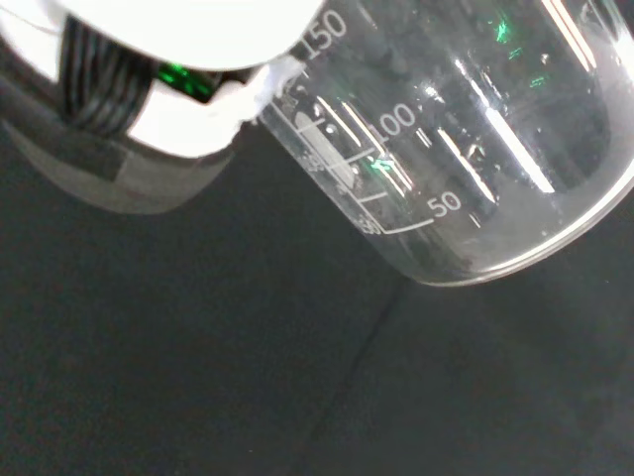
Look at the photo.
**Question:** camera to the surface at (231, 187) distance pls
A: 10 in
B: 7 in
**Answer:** A: 10 in

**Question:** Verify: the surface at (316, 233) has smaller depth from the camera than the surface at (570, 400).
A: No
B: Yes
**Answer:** B: Yes

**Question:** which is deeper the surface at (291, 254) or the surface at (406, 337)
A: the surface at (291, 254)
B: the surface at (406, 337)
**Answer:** B: the surface at (406, 337)

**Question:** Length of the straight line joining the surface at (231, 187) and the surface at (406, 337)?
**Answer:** 5 in

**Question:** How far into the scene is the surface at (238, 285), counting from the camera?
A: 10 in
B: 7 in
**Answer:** A: 10 in

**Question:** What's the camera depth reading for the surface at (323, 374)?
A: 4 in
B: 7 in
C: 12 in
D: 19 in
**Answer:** C: 12 in

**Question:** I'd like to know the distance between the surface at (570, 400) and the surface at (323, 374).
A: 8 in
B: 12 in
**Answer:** A: 8 in

